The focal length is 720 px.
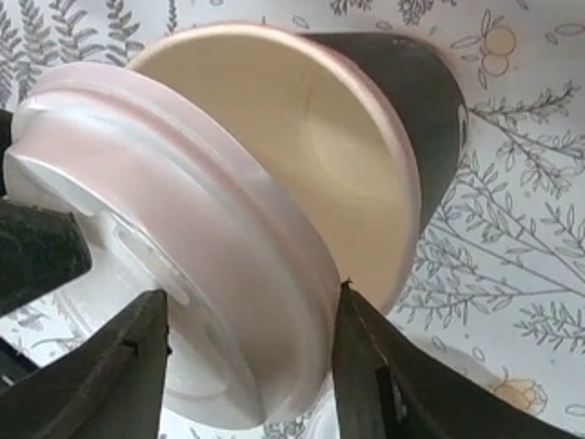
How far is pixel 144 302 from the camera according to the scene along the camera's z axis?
0.13 meters

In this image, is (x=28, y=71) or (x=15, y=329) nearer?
(x=28, y=71)

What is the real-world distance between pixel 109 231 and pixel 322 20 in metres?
0.15

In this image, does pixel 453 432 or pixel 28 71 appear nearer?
pixel 453 432

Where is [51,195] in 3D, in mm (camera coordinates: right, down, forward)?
(-49, -5, 144)

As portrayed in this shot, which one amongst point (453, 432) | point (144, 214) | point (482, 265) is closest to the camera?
point (453, 432)

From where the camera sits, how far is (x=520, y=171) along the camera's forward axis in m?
0.25

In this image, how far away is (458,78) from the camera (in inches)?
9.82

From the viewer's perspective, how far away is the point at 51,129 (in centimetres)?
13.6

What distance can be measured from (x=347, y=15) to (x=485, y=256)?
10.1cm

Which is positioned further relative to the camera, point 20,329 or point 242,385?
point 20,329

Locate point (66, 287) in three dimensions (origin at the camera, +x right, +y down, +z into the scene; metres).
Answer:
(-0.053, 0.016, 0.165)

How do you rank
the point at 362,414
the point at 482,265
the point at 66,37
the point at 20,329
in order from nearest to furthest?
the point at 362,414
the point at 482,265
the point at 66,37
the point at 20,329

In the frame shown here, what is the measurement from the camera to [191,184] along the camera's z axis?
12.7 centimetres

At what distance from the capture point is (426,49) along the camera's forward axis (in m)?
0.25

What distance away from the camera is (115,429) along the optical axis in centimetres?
9.3

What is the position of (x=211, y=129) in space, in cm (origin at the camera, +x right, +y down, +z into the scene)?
(-1.5, -1.6, 12.8)

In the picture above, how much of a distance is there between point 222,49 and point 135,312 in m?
0.07

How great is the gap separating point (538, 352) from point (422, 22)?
0.13 m

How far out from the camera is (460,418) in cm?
8.2

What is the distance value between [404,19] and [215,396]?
0.514 feet

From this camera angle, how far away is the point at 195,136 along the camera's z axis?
128 millimetres
